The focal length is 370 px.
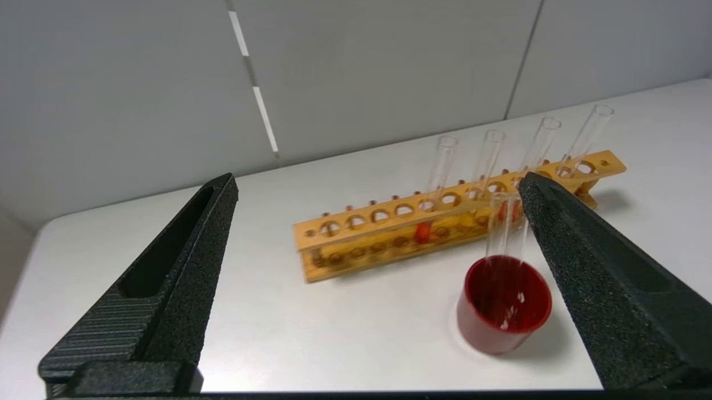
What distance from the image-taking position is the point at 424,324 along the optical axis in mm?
433

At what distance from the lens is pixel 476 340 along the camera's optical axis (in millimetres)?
389

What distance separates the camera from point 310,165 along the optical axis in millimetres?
612

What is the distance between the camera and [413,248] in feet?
1.586

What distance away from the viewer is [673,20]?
0.569m

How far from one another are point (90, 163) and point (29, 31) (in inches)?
7.57

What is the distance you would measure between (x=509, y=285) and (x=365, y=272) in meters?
0.174

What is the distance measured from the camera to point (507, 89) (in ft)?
1.967

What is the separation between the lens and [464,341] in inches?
16.43

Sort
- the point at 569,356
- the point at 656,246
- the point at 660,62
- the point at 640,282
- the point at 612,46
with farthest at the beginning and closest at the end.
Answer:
the point at 660,62, the point at 612,46, the point at 656,246, the point at 569,356, the point at 640,282

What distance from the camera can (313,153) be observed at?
612mm

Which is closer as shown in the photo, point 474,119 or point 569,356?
point 569,356

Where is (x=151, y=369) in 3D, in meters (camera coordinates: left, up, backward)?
(0.035, -0.029, -0.062)

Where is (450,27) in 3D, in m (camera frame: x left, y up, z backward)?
(-0.129, 0.236, -0.494)

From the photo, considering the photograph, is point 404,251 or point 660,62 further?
point 660,62

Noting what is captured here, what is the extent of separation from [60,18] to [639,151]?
0.803 meters

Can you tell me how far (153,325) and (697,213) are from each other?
66.6 cm

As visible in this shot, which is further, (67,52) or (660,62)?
(660,62)

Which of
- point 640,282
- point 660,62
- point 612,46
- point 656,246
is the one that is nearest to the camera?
point 640,282

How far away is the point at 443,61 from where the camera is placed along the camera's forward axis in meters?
0.533

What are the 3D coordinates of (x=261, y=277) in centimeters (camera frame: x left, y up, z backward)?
(12.6, -10.3, -48.6)

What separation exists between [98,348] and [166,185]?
58.7 centimetres

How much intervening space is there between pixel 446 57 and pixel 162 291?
53.4cm
